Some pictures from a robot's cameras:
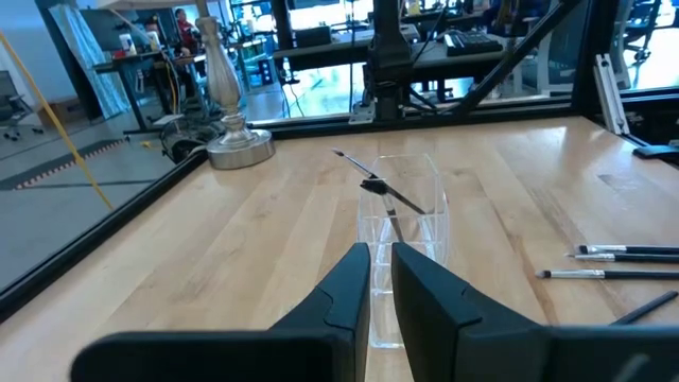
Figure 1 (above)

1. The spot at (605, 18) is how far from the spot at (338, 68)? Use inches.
27.7 inches
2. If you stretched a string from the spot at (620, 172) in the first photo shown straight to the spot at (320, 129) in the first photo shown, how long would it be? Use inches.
19.9 inches
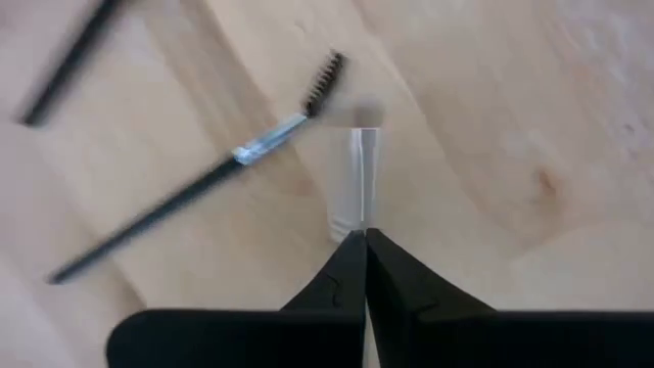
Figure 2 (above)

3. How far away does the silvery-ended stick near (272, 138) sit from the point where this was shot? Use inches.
5.0 inches
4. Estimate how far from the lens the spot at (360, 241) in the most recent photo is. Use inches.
3.7 inches
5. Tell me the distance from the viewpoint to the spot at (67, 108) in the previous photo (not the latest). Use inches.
183.0 inches
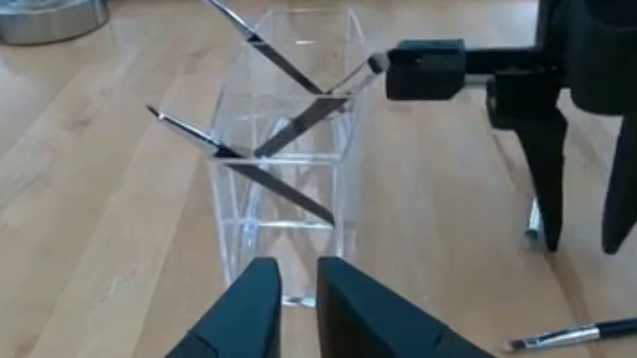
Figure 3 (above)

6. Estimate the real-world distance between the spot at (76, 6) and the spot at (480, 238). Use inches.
18.4 inches
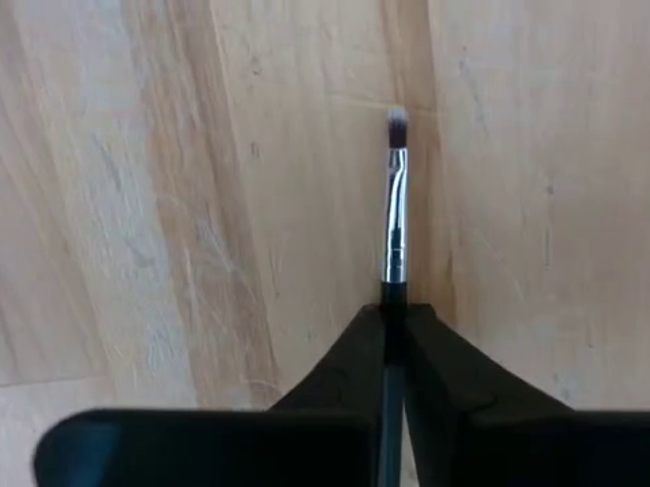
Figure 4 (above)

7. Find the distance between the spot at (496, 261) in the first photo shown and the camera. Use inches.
12.5 inches
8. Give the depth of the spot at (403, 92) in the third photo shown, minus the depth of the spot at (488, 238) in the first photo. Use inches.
-3.6 inches
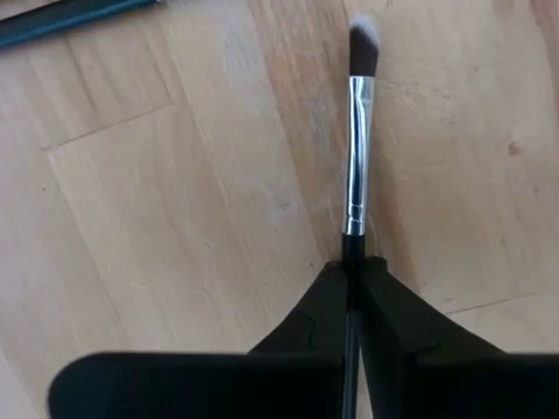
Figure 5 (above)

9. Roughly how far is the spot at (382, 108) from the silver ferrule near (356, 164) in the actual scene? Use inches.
0.6 inches
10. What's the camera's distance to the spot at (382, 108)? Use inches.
3.6 inches
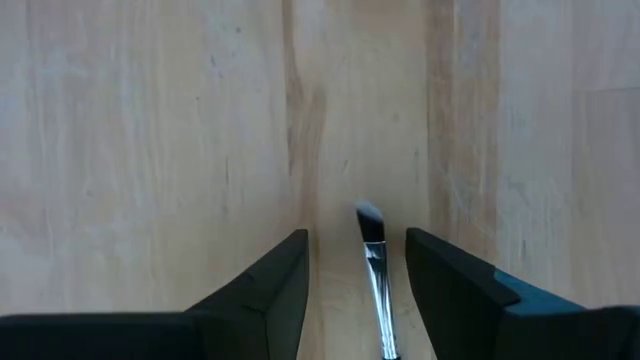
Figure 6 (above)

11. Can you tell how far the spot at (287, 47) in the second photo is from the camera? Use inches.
4.7 inches
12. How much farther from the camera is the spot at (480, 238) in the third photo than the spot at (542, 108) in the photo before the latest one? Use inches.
8.5 inches
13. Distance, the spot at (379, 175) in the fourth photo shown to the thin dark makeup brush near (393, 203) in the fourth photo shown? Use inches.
0.3 inches
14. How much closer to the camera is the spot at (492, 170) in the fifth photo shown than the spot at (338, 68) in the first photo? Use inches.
39.2 inches
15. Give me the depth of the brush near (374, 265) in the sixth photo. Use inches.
4.1 inches
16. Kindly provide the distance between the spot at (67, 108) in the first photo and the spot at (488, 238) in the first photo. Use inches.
233.8 inches
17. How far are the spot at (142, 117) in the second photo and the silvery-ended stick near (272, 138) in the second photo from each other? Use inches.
2.1 inches
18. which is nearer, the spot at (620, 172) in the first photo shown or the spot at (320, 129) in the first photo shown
the spot at (620, 172) in the first photo shown
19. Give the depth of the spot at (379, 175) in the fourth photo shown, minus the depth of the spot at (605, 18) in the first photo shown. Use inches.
-17.9 inches
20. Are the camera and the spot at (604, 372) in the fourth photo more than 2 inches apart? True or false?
true
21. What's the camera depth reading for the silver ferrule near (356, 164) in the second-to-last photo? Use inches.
3.7 inches
